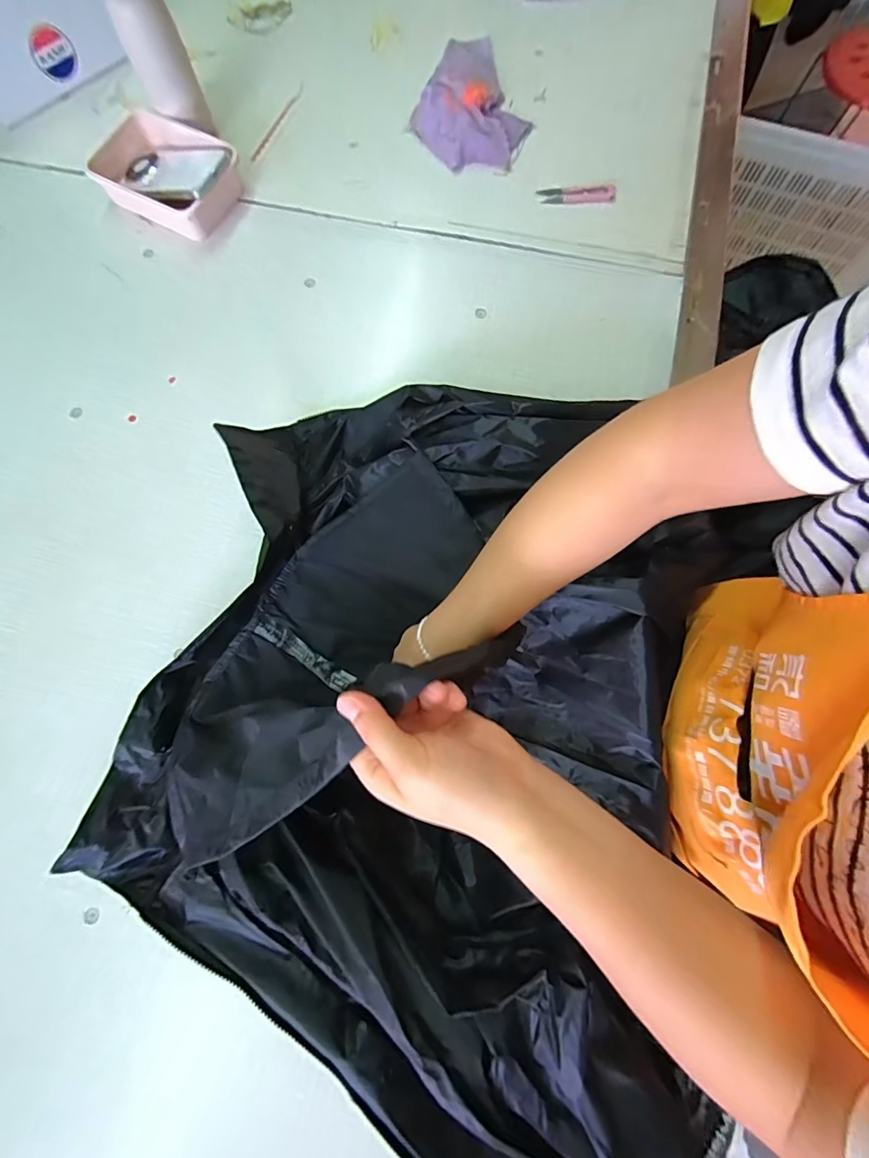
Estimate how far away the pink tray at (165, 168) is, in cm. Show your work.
Edges: (103, 143), (236, 204)
Real span ~ 19.0 cm
Apparent span = sqrt((236 - 103)**2 + (204 - 143)**2) = 146 px
Focal length ~ 460 px
Depth = focal length * real span / apparent span = 460 * 19.0 / 146 = 59.9 cm
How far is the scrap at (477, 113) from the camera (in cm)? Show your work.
Edges: (456, 40), (456, 174)
Real span ~ 18.5 cm
Apparent span = 174 - 40 = 134 px
Depth = focal length * real span / apparent span = 460 * 18.5 / 134 = 63.5 cm
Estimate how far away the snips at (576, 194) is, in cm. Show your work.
Edges: (537, 198), (616, 192)
Real span ~ 10.4 cm
Apparent span = sqrt((616 - 537)**2 + (198 - 192)**2) = 79 px
Depth = focal length * real span / apparent span = 460 * 10.4 / 79 = 60.6 cm
